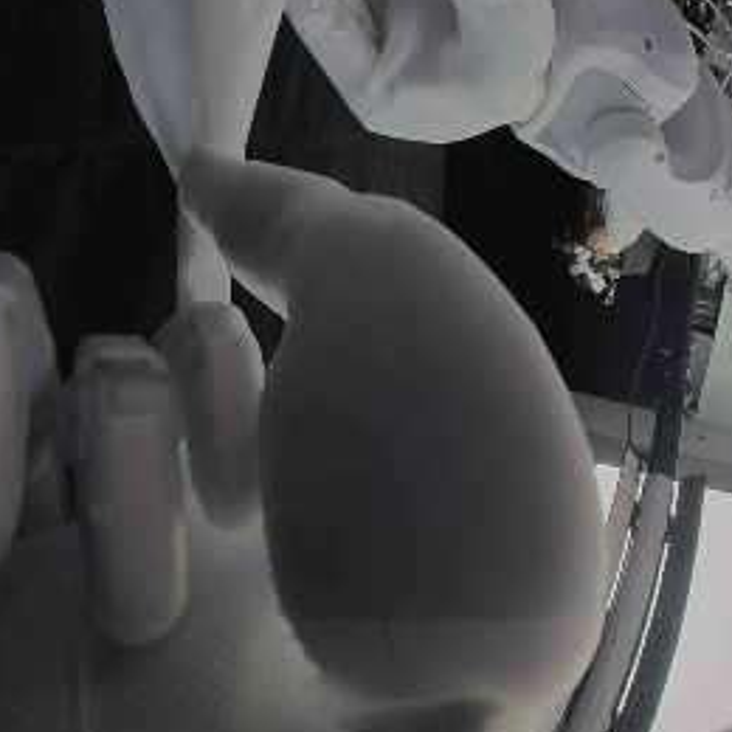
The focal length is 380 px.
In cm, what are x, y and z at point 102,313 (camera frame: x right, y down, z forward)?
(-38.0, -5.3, 46.0)

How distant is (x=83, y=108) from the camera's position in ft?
1.160

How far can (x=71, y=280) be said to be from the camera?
401 millimetres

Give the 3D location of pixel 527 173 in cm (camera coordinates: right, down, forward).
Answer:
(113.5, -98.5, 236.3)

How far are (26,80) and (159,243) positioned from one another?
294mm

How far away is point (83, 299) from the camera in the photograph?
423 millimetres

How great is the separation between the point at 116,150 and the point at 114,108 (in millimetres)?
51

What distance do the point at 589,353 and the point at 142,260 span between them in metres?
2.917

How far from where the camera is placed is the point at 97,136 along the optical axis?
385 millimetres

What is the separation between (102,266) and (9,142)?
197 millimetres

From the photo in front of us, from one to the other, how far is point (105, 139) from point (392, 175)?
4.181 feet

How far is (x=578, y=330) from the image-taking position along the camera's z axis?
2608 mm

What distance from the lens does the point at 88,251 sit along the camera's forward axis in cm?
41.7

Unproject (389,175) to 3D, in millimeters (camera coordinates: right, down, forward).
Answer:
(115, -614, 1485)

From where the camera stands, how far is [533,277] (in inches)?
101.81

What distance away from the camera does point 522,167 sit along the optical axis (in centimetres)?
236.3

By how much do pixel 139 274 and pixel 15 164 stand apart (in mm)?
240

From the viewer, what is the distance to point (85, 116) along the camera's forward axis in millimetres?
361
